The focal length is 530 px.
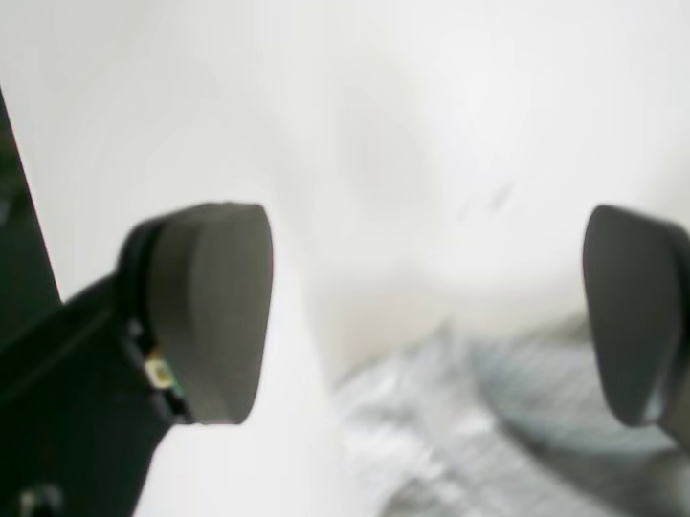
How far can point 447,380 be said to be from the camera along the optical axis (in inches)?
8.63

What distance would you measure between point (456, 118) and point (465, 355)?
0.375 feet

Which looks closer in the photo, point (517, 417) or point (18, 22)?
point (517, 417)

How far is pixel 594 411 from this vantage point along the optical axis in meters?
0.206

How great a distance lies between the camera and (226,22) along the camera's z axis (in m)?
0.288

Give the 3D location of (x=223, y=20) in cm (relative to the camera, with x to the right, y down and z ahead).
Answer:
(-6.2, -12.4, 28.9)

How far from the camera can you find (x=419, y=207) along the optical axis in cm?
24.2

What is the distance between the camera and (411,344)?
22.6 cm

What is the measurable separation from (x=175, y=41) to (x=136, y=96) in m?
0.036

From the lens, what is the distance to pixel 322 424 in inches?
8.80

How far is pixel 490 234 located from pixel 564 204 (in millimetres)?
37

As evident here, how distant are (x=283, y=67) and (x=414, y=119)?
73mm

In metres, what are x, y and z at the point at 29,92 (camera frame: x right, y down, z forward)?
(-0.159, -0.085, 0.297)

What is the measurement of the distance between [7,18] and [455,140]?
0.829 feet

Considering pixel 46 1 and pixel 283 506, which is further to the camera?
pixel 46 1

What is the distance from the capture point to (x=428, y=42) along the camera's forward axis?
0.861ft

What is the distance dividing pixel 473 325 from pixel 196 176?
0.491 feet

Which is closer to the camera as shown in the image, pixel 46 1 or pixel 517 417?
pixel 517 417

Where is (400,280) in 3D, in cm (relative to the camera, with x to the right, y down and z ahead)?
(2.6, 1.0, 23.5)

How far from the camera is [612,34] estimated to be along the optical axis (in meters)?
0.245

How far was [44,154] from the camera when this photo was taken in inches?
11.18
